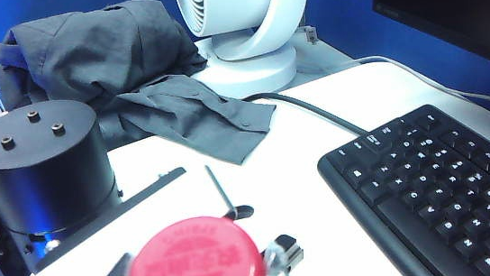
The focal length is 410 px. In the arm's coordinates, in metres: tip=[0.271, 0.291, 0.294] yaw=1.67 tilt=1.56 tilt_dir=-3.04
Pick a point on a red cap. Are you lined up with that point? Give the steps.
Red cap: pixel (196, 270)
Spot straight below the gripper: (199, 261)
Error right in the picture ≈ 0.001 m
Error up in the picture ≈ -0.008 m
Picture right, in the arm's axes = (cos(yaw), sin(yaw)) = (cos(1.67), sin(1.67)) = (-0.099, 0.995)
Picture up, in the arm's axes = (-sin(yaw), cos(yaw)) = (-0.995, -0.099)
Move = error right × picture right + error up × picture up = 0.001 × (-0.099, 0.995) + (-0.008) × (-0.995, -0.099) = (0.008, 0.002) m
Goal = tip + move = (0.271, 0.291) + (0.008, 0.002) = (0.279, 0.293) m
Length of the move = √(0.008² + 0.002²) = 0.008 m
Lined up (within 0.02 m)? 0.008 < 0.02, so yes
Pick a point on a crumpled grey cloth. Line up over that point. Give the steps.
Crumpled grey cloth: pixel (114, 68)
Spot straight below the gripper: (199, 261)
Error right in the picture ≈ -0.160 m
Error up in the picture ≈ 0.386 m
Picture right, in the arm's axes = (cos(yaw), sin(yaw)) = (cos(1.67), sin(1.67)) = (-0.099, 0.995)
Picture up, in the arm's axes = (-sin(yaw), cos(yaw)) = (-0.995, -0.099)
Move = error right × picture right + error up × picture up = -0.160 × (-0.099, 0.995) + 0.386 × (-0.995, -0.099) = (-0.368, -0.197) m
Goal = tip + move = (0.271, 0.291) + (-0.368, -0.197) = (-0.097, 0.094) m
Length of the move = √((-0.368)² + (-0.197)²) = 0.417 m
Lined up before moving (within 0.02 m)? 0.417 ≥ 0.02, so no
